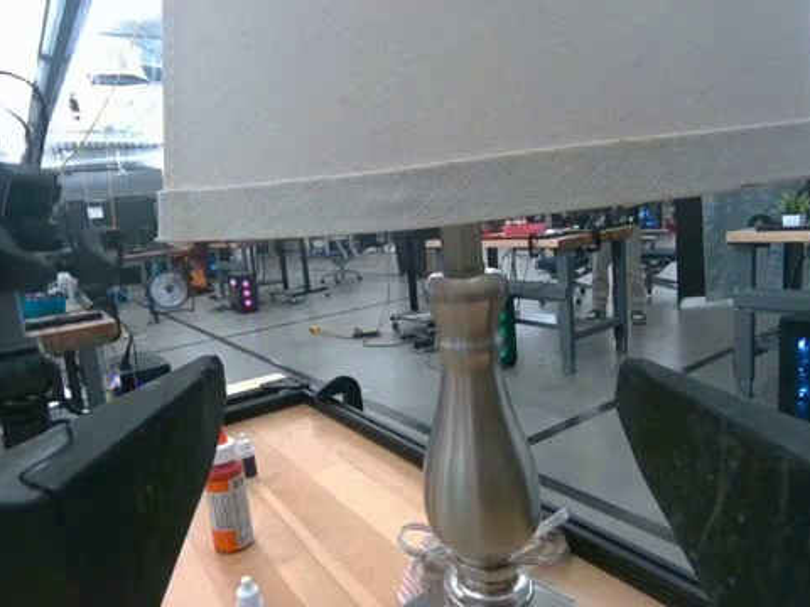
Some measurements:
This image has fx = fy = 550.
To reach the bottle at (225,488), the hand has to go left.
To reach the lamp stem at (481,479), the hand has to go right.
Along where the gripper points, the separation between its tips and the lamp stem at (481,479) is 4.6 inches.
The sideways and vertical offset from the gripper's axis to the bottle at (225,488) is 5.0 inches left and 10.2 inches down.
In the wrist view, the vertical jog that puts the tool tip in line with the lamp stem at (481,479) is 4.5 inches down.
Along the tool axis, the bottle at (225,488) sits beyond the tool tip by 11.2 inches.
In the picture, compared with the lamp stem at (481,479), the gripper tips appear higher.
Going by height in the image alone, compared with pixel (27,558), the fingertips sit higher.
